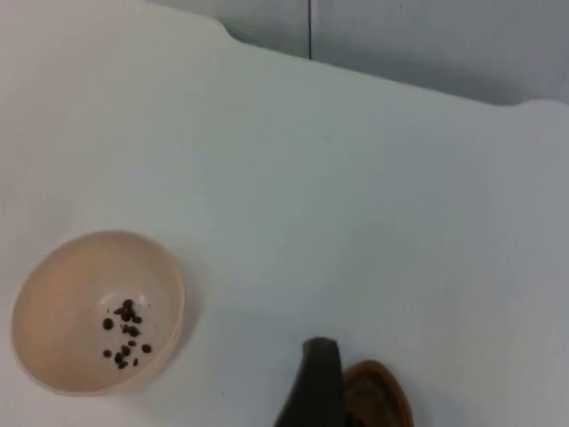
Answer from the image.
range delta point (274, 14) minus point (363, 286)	16 cm
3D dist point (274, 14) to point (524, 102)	32 cm
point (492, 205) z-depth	56 cm
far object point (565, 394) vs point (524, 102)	point (524, 102)
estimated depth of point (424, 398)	47 cm
